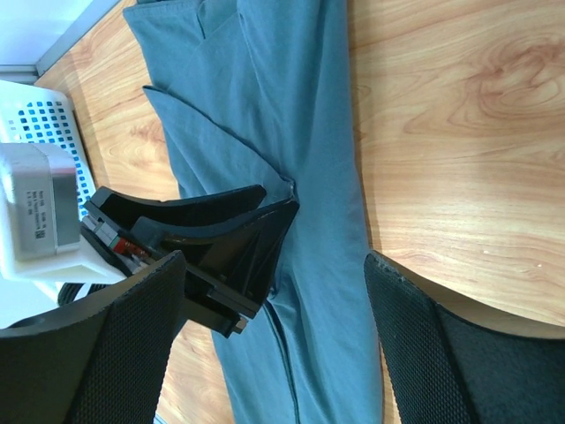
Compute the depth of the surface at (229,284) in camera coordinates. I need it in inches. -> 8.4
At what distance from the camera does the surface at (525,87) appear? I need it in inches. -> 6.1
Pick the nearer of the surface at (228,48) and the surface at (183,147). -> surface at (228,48)
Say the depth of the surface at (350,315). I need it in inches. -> 9.8
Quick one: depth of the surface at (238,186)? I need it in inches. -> 11.7
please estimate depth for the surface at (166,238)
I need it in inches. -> 6.5
